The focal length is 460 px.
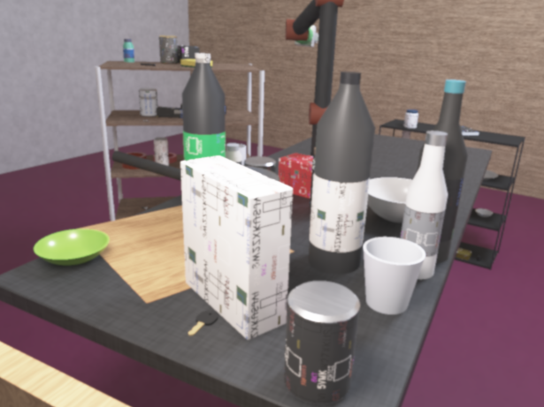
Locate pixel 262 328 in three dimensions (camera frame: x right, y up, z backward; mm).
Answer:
(-12, -160, -586)

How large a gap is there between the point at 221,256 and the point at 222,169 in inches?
4.49

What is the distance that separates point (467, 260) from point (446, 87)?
2126 mm

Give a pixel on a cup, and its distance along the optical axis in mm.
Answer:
(391, 277), 609 mm

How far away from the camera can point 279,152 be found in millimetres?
1455

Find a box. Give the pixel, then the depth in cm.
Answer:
(237, 242), 55.0 cm

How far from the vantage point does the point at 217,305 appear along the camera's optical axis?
0.628 meters

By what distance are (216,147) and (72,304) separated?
443 mm

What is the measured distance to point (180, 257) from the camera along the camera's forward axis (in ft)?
2.550

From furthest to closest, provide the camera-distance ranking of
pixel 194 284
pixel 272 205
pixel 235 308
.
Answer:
1. pixel 194 284
2. pixel 235 308
3. pixel 272 205

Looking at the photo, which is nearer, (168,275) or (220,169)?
(220,169)

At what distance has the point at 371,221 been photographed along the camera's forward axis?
0.952 metres

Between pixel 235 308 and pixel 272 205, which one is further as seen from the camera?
pixel 235 308

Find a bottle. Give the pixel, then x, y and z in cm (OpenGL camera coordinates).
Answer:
[427,202], at (23.4, 0.1, -68.7)

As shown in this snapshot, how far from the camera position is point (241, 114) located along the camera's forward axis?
81.21 inches

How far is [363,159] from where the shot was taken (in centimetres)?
67.9

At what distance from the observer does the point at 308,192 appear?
106.4 cm

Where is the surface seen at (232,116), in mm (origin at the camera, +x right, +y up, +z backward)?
(-173, 382, -2014)

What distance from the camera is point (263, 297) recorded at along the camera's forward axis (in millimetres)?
570

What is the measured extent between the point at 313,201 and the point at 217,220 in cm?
20.4
